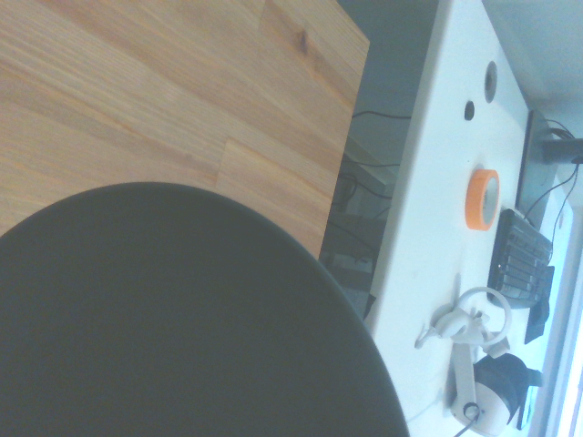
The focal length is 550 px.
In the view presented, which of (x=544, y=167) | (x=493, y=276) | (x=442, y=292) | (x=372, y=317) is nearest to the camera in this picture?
(x=372, y=317)

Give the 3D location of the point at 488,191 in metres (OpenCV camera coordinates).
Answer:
(0.337, -0.056, 0.935)

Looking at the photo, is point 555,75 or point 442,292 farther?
point 555,75

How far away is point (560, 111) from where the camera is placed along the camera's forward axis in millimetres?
1287

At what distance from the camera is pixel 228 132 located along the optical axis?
17.62 inches

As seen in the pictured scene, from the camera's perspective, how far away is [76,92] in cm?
33.4

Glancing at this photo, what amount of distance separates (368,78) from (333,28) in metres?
0.774

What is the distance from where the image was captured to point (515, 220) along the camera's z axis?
1.103 m

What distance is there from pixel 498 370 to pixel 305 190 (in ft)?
2.179

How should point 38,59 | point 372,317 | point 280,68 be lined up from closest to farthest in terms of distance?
point 38,59, point 280,68, point 372,317

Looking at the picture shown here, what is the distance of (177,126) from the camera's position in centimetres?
40.2

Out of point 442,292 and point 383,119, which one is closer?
point 442,292

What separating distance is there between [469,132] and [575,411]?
1485mm

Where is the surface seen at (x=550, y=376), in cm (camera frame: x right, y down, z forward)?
(92.7, 53.8, 197.1)

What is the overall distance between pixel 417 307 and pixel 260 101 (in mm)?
443

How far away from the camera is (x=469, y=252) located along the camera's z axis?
37.82 inches

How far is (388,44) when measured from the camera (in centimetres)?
114.7

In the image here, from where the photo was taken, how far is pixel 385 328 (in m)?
0.717

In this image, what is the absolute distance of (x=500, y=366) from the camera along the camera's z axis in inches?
41.03

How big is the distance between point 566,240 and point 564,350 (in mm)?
407

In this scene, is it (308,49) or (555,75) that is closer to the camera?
(308,49)

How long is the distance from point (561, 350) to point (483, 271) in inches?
45.47

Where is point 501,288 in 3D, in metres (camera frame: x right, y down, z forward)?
(0.416, 0.124, 1.086)
